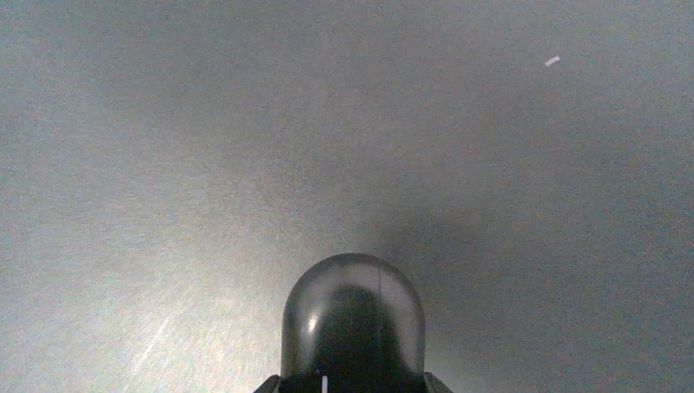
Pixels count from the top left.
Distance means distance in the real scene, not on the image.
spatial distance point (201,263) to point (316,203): 5 cm
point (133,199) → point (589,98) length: 21 cm
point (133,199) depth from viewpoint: 15 cm
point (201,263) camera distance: 15 cm
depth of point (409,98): 16 cm
